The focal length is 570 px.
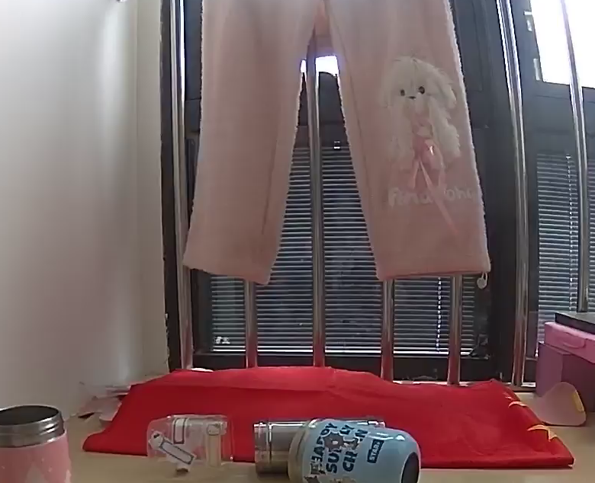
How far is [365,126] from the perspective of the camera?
39.41 inches

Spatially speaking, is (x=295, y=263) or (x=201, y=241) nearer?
(x=201, y=241)

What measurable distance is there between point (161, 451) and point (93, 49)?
774 millimetres

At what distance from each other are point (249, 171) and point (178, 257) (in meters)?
0.232

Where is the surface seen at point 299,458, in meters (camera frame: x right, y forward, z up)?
(0.004, 0.522, -0.209)

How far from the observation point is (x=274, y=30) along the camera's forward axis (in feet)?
3.360

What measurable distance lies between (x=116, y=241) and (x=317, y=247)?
1.308 ft

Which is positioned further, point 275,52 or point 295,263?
point 295,263

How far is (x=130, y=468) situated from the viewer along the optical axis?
2.038 ft

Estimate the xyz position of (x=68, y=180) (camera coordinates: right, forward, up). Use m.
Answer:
(-0.383, 0.912, 0.118)

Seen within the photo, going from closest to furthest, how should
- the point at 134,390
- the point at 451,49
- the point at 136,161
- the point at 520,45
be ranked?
1. the point at 134,390
2. the point at 451,49
3. the point at 520,45
4. the point at 136,161

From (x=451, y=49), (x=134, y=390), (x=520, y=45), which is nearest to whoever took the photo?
(x=134, y=390)

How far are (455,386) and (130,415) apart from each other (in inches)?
22.42

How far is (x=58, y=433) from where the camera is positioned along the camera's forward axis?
1.432 feet

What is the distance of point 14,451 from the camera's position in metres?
0.404

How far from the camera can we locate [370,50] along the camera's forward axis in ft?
3.288

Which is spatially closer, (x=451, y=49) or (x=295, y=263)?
(x=451, y=49)

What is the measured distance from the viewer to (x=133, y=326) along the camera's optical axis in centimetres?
115.9

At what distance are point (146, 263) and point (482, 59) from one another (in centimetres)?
82.6

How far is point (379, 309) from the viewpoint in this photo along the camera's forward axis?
3.619 feet

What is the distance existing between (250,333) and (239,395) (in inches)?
9.80

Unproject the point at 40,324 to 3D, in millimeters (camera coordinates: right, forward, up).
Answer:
(-392, 799, -114)

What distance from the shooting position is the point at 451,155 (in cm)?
93.9
